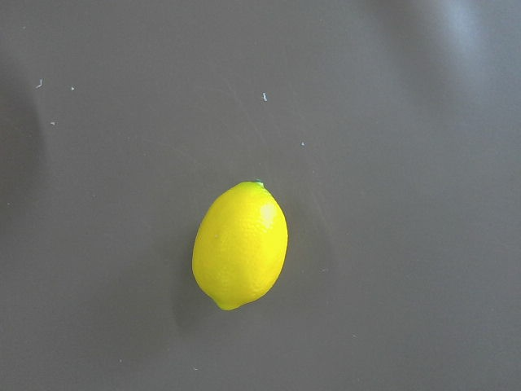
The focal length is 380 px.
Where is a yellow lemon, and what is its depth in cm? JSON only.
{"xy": [241, 240], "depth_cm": 24.7}
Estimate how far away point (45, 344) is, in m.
0.29
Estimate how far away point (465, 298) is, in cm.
32.1
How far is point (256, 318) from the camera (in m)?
0.31
